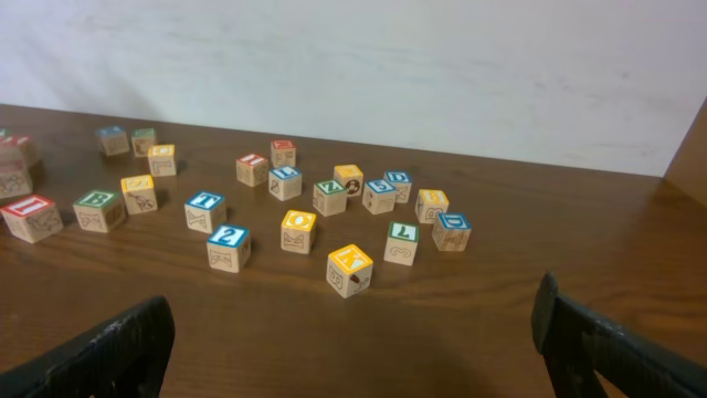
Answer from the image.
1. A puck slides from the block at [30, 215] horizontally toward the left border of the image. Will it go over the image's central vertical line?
no
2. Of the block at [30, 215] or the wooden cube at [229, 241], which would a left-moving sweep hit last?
the block
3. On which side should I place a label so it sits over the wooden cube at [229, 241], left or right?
left
